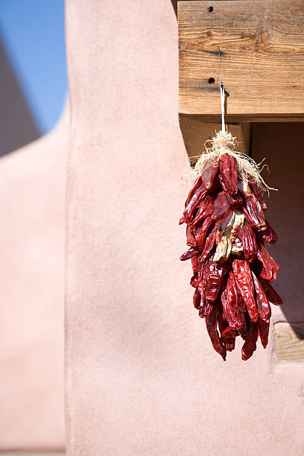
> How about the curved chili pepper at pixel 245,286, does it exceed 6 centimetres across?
No
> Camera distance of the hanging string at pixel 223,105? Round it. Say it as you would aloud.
One hundred thirty-one centimetres
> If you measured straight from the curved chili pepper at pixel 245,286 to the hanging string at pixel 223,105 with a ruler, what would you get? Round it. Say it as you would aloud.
Thirty-six centimetres
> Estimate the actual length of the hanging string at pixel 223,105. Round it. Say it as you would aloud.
Ten centimetres
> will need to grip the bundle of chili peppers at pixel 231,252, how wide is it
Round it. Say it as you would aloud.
Nineteen centimetres
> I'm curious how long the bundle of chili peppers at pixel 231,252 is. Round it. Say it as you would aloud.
Forty-four centimetres
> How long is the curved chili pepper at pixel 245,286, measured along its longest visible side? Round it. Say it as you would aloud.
Twelve centimetres
